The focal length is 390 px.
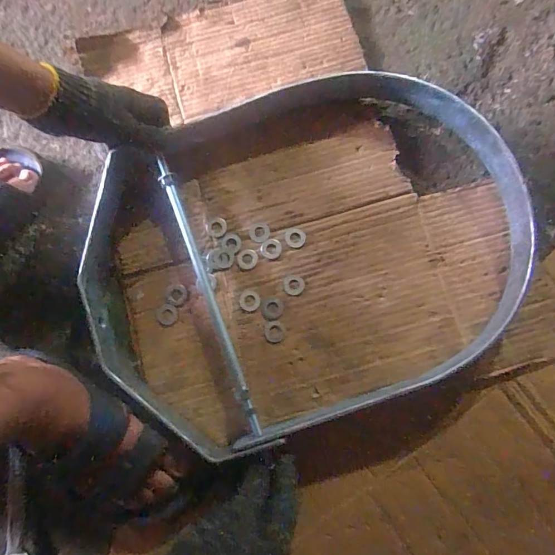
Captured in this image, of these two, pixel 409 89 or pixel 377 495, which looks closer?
pixel 377 495

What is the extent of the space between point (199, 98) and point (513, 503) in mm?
617

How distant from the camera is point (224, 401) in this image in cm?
44.7

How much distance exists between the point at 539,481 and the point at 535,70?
51.9cm

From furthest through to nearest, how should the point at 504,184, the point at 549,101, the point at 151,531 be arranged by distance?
the point at 549,101, the point at 504,184, the point at 151,531

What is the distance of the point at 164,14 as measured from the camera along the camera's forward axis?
565 millimetres

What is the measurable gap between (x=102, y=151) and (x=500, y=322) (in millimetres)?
498

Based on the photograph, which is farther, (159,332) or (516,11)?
(516,11)

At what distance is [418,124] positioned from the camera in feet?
1.705

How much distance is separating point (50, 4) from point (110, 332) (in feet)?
1.636

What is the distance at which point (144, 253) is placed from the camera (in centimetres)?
48.9

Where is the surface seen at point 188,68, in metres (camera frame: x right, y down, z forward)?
(-0.121, -0.284, 0.533)

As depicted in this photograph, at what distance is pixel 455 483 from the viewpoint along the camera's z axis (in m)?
0.437

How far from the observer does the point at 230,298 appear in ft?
1.540

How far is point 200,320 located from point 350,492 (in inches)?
10.05

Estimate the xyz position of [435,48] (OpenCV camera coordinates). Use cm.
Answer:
(21.7, -31.5, 54.1)

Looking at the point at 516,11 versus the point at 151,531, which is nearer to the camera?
the point at 151,531

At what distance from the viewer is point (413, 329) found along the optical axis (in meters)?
0.458

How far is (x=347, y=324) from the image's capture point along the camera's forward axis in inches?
18.16

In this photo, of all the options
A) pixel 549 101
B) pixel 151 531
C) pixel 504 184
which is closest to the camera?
pixel 151 531

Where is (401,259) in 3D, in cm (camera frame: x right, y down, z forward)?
(14.9, -2.1, 47.4)

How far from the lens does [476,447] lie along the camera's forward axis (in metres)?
0.438

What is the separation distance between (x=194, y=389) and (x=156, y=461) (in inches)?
3.21
